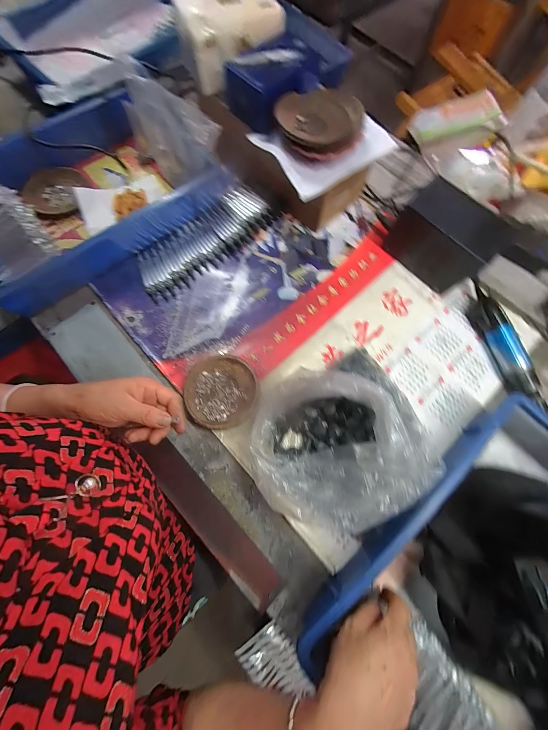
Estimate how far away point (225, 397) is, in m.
0.415
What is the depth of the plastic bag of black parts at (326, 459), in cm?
36.8
